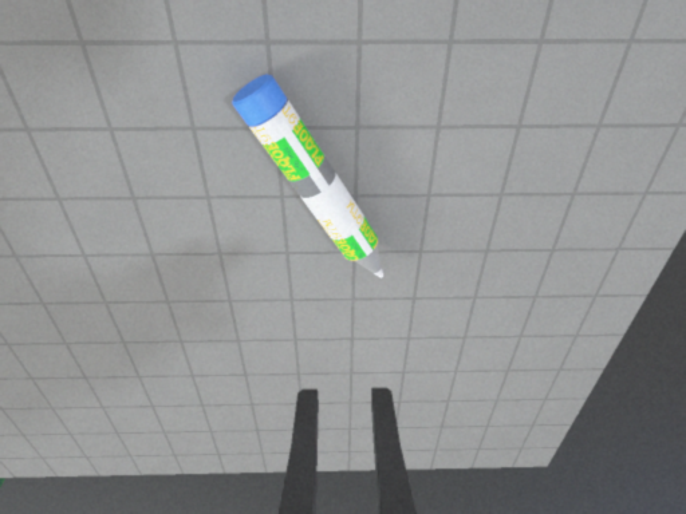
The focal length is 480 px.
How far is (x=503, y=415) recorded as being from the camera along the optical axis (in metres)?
0.355

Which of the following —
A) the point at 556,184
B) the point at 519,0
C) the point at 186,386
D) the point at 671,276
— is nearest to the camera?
the point at 519,0

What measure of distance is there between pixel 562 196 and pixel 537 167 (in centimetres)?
2.2

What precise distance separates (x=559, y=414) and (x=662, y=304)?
136.7 cm

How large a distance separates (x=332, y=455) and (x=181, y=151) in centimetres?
28.0

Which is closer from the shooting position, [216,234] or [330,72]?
[330,72]

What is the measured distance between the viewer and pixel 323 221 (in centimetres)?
21.6

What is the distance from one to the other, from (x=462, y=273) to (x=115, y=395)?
245 mm

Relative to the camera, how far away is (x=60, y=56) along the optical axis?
0.602 feet

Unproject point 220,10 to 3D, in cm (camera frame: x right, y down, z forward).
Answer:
(-4.4, -8.9, 17.4)

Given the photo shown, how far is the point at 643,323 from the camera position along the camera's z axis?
59.56 inches

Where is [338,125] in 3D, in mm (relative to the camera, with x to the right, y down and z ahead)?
(-2, -56, 204)

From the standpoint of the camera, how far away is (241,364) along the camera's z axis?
309 millimetres

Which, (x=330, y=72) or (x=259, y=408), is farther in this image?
(x=259, y=408)

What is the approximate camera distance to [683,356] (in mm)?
1629

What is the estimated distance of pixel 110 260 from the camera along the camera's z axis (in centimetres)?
25.0

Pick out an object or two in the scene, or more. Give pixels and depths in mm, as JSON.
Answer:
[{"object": "marker", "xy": [307, 169], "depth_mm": 197}]

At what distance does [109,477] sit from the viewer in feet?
6.871
